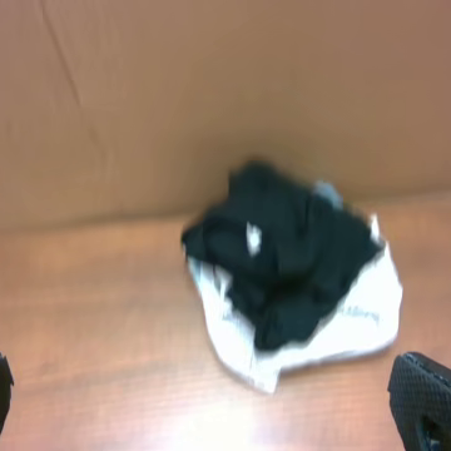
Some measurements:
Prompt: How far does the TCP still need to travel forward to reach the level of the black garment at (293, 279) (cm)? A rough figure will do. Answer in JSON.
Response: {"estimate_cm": 35}

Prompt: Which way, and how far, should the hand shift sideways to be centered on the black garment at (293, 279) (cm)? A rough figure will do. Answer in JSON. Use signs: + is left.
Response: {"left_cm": -11}

